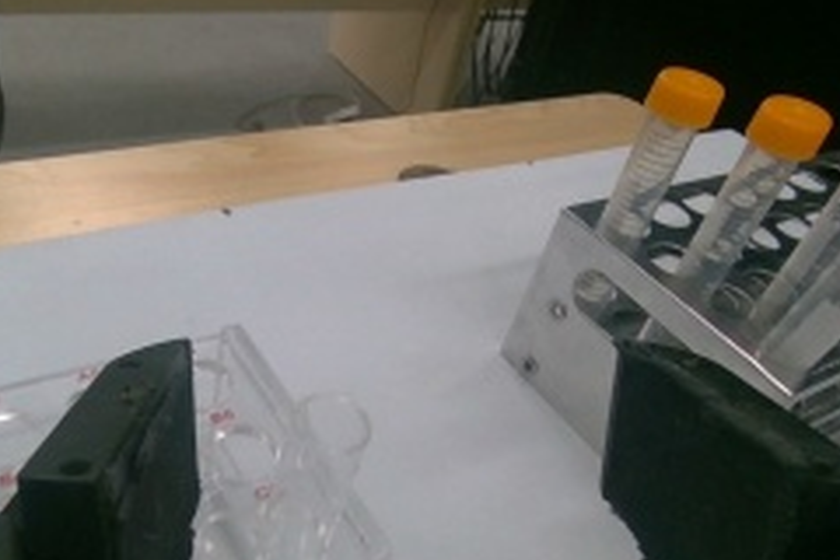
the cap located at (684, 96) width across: 2.2 centimetres
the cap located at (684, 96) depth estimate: 23.4 centimetres
